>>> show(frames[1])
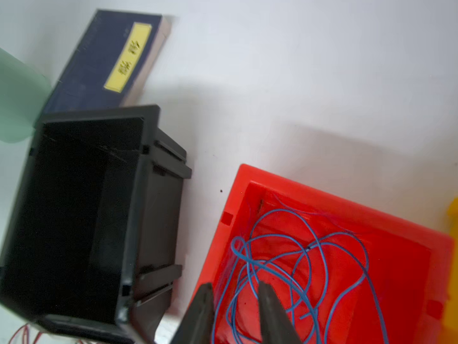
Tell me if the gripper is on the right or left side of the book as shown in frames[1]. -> right
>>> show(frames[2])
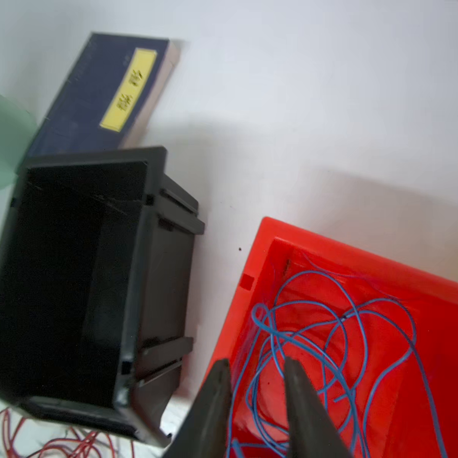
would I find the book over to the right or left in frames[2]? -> left
